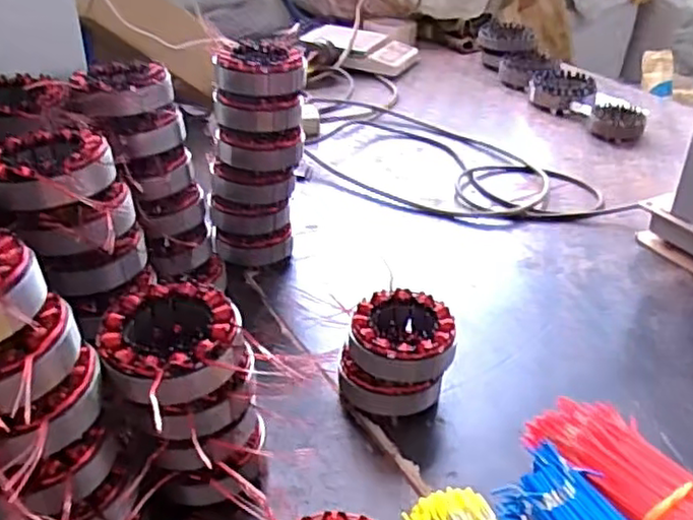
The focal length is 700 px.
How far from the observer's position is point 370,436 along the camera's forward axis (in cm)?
55.8

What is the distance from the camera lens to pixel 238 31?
1.57 m

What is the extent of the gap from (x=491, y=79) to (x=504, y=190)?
1.620 ft

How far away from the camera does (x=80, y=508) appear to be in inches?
16.12

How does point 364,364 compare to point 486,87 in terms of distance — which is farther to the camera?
point 486,87

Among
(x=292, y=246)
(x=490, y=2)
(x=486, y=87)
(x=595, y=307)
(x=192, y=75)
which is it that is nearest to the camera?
(x=595, y=307)

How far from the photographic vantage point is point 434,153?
3.417 ft

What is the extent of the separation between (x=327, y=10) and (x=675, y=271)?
111.5 centimetres

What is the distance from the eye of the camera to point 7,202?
487mm

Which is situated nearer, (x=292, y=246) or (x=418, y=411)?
(x=418, y=411)

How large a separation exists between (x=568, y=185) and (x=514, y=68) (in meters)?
0.47

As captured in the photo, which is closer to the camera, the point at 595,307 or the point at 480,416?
the point at 480,416

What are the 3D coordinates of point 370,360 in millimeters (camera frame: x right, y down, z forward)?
(19, 80, 557)

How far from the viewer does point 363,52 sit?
1.35 m

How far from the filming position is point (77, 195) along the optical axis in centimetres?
45.9

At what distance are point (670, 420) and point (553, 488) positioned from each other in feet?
0.58

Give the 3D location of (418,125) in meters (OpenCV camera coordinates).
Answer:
(0.119, -0.223, 1.153)

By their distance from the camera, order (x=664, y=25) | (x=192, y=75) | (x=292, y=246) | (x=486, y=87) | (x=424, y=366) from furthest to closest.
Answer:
(x=664, y=25)
(x=486, y=87)
(x=192, y=75)
(x=292, y=246)
(x=424, y=366)

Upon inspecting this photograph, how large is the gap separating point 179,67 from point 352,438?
24.28 inches

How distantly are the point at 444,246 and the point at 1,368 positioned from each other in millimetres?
569

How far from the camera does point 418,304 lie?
0.60 meters

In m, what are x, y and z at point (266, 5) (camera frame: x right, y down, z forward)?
(-0.183, -0.585, 1.598)

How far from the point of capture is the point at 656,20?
2109mm
